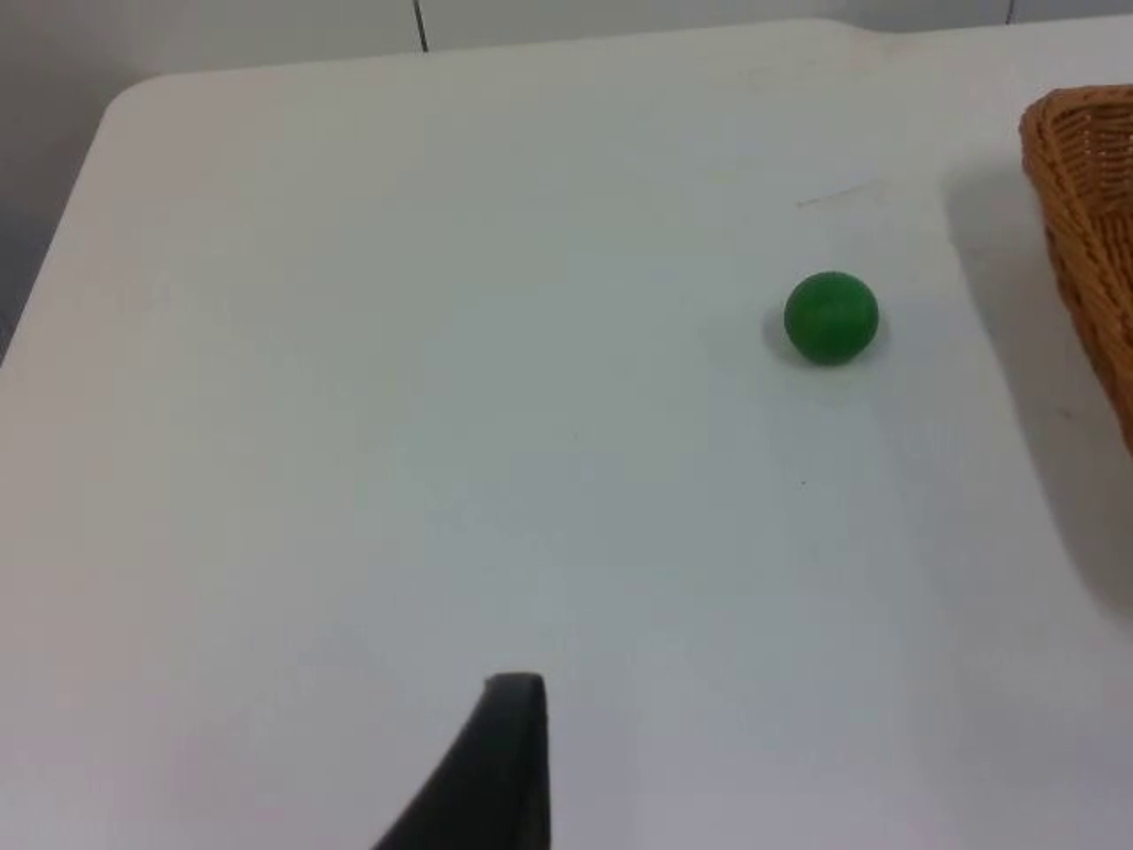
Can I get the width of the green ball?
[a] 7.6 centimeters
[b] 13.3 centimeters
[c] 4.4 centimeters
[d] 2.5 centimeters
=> c
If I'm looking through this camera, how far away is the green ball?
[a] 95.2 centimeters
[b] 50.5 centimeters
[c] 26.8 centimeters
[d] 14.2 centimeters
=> b
